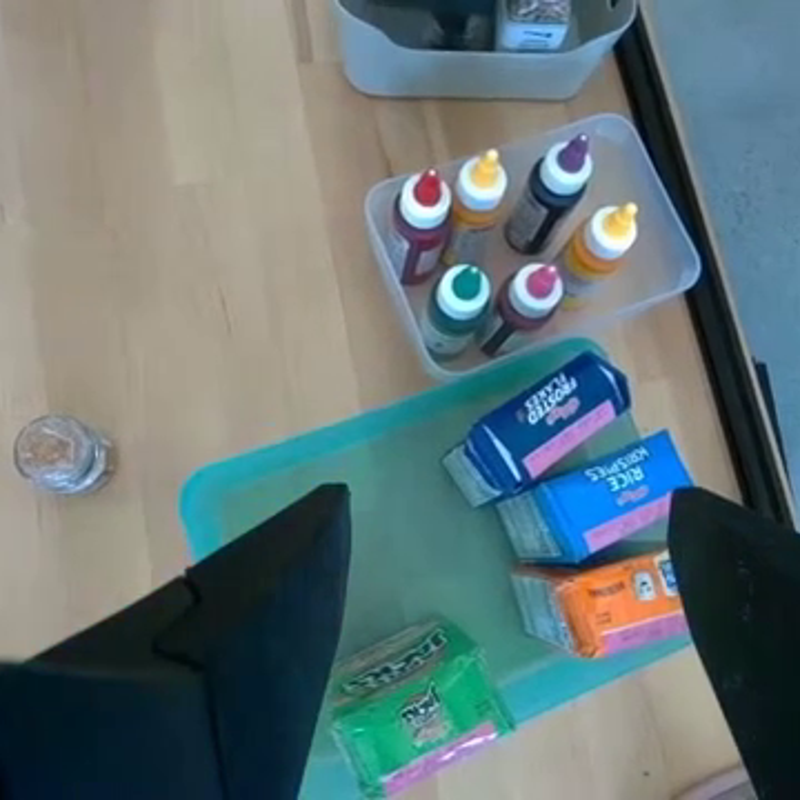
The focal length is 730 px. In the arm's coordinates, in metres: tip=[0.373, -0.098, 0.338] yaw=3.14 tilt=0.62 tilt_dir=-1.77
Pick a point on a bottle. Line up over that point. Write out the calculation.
Bottle: pixel (558, 176)
Spot straight below the gripper: (388, 561)
Offset right in the image ≈ 0.089 m
Offset up in the image ≈ 0.215 m
Image right, in the arm's axes = (cos(yaw), sin(yaw)) = (cos(3.14), sin(3.14)) = (-1.000, 0.002)
Image up, in the arm's axes = (-sin(yaw), cos(yaw)) = (-0.002, -1.000)
Move = offset right · image right + offset up · image up = 0.089 · (-1.000, 0.002) + 0.215 · (-0.002, -1.000) = (-0.089, -0.215) m
Goal = tip + move = (0.373, -0.098) + (-0.089, -0.215) = (0.284, -0.313) m
Length of the move = √((-0.089)² + (-0.215)²) = 0.233 m
Already lined up (within 0.02 m)? 0.233 ≥ 0.02, so no
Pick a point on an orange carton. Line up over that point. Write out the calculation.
Orange carton: pixel (603, 610)
Spot straight below the gripper: (388, 561)
Offset right in the image ≈ 0.092 m
Offset up in the image ≈ -0.025 m
Image right, in the arm's axes = (cos(yaw), sin(yaw)) = (cos(3.14), sin(3.14)) = (-1.000, 0.002)
Image up, in the arm's axes = (-sin(yaw), cos(yaw)) = (-0.002, -1.000)
Move = offset right · image right + offset up · image up = 0.092 · (-1.000, 0.002) + (-0.025) · (-0.002, -1.000) = (-0.092, 0.025) m
Goal = tip + move = (0.373, -0.098) + (-0.092, 0.025) = (0.281, -0.073) m
Length of the move = √((-0.092)² + 0.025²) = 0.095 m
Already lined up (within 0.02 m)? 0.095 ≥ 0.02, so no
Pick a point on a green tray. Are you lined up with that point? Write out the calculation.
Green tray: pixel (432, 554)
Spot straight below the gripper: (388, 561)
Offset right in the image ≈ 0.027 m
Offset up in the image ≈ 0.004 m
Image right, in the arm's axes = (cos(yaw), sin(yaw)) = (cos(3.14), sin(3.14)) = (-1.000, 0.002)
Image up, in the arm's axes = (-sin(yaw), cos(yaw)) = (-0.002, -1.000)
Move = offset right · image right + offset up · image up = 0.027 · (-1.000, 0.002) + 0.004 · (-0.002, -1.000) = (-0.027, -0.004) m
Goal = tip + move = (0.373, -0.098) + (-0.027, -0.004) = (0.346, -0.102) m
Length of the move = √((-0.027)² + (-0.004)²) = 0.027 m
Lined up (within 0.02 m)? 0.027 ≥ 0.02, so no
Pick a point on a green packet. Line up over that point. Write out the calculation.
Green packet: pixel (421, 714)
Spot straight below the gripper: (388, 561)
Offset right in the image ≈ 0.008 m
Offset up in the image ≈ -0.067 m
Image right, in the arm's axes = (cos(yaw), sin(yaw)) = (cos(3.14), sin(3.14)) = (-1.000, 0.002)
Image up, in the arm's axes = (-sin(yaw), cos(yaw)) = (-0.002, -1.000)
Move = offset right · image right + offset up · image up = 0.008 · (-1.000, 0.002) + (-0.067) · (-0.002, -1.000) = (-0.008, 0.067) m
Goal = tip + move = (0.373, -0.098) + (-0.008, 0.067) = (0.365, -0.031) m
Length of the move = √((-0.008)² + 0.067²) = 0.067 m
Already lined up (within 0.02 m)? 0.067 ≥ 0.02, so no
